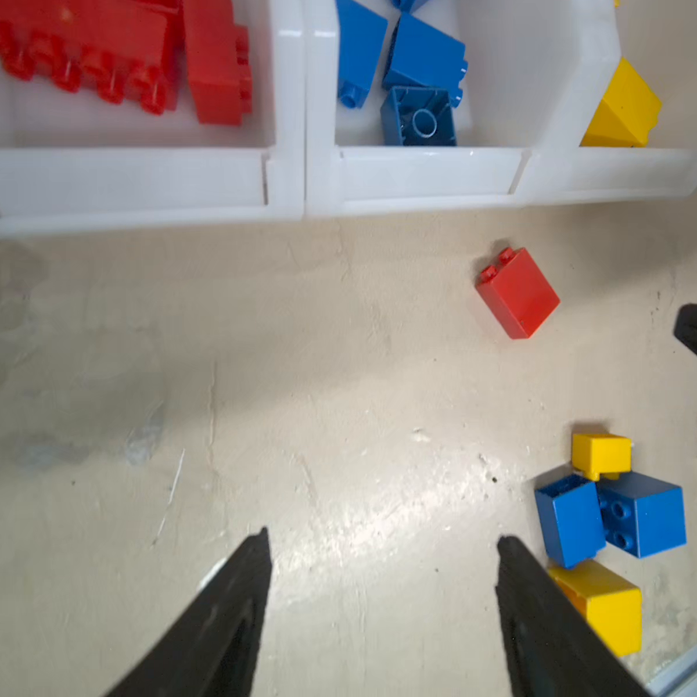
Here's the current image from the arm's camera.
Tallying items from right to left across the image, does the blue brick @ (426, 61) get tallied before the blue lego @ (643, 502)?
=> No
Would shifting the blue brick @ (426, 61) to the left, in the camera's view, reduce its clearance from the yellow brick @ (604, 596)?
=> No
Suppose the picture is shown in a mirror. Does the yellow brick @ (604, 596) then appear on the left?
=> Yes
